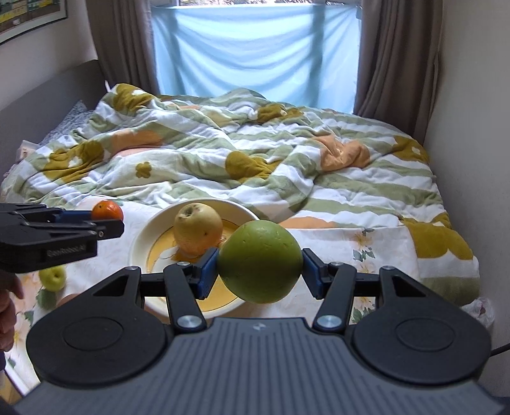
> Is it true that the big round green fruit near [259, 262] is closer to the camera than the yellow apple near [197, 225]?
yes
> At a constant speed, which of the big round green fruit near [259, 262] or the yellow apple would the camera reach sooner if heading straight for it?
the big round green fruit
